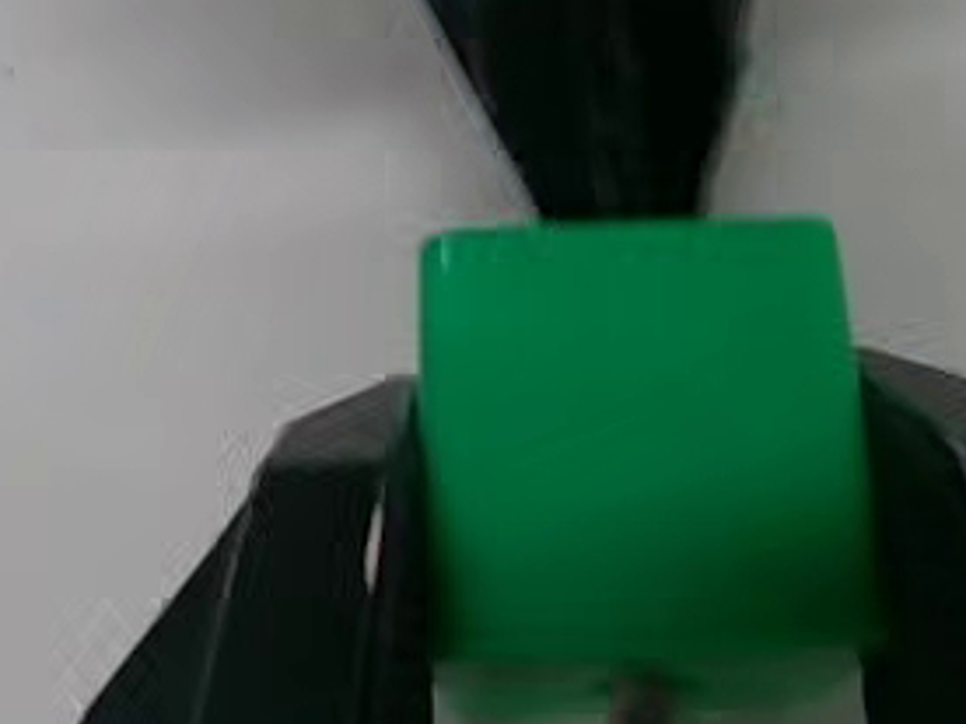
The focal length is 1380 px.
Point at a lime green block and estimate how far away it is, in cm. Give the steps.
Position in the image: (642, 403)
Endpoints: (638, 224), (654, 672)
Size in pixels = √((654 - 638)² + (672 - 224)²) = 448 px
True size ≈ 2.7 cm
Distance = focal length · true size / size in pixels = 1380 · 2.7 / 448 = 8.3 cm
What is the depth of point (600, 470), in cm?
8.1
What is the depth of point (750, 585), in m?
0.079
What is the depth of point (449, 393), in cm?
8.3
